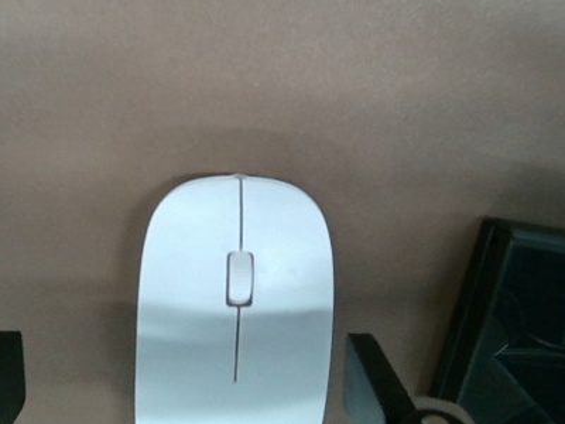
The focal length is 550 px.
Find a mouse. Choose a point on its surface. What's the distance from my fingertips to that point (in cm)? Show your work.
Where the fingertips would meet: pixel (184, 371), depth ~ 16.4 cm
Mouse: pixel (235, 310), depth ~ 15.5 cm
Ahead = object depth - fingertip depth = 15.5 - 16.4 = -0.9 cm
Right of the fingertips ~ 1.5 cm
Down from the fingertips ~ -2.1 cm
Distance = sqrt(ahead**2 + right**2 + down**2) = sqrt((-0.9)**2 + 1.5**2 + (-2.1)**2) = 2.7 cm
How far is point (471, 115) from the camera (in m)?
0.17
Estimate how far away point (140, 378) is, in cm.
15.9
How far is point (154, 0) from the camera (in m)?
0.16
